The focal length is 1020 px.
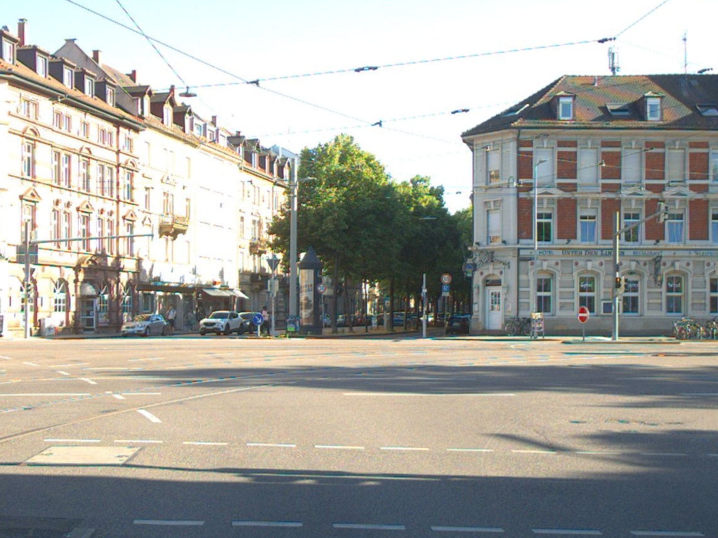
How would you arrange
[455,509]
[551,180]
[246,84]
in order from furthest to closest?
[551,180] > [246,84] > [455,509]

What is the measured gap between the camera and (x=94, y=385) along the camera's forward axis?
17.7m

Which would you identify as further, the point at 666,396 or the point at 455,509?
the point at 666,396

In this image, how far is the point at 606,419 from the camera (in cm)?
1397

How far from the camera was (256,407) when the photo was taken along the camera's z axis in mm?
14332

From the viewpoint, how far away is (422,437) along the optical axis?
11.6 metres

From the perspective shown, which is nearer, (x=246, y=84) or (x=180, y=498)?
(x=180, y=498)

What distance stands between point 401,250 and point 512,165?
18.8 meters

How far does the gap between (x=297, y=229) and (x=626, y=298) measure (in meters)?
21.8

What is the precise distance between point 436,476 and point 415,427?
354cm

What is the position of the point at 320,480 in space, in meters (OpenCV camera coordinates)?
(-0.32, 1.71, 8.61)

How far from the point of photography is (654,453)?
10970 mm

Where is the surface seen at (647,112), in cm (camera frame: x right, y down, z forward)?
(1639, -848, 5954)

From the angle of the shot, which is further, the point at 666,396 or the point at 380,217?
the point at 380,217

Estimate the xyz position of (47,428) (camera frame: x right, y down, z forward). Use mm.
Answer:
(-3595, 1754, 11624)

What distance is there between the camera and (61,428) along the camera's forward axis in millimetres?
11505

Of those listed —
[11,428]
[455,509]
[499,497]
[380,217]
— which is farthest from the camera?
[380,217]

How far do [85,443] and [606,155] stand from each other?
52.1 m

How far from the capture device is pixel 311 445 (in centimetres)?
1078

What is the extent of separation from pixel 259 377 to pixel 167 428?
7.88 metres

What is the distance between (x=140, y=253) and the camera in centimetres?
7598

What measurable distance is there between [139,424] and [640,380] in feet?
38.6

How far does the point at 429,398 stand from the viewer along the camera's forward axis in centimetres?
1636
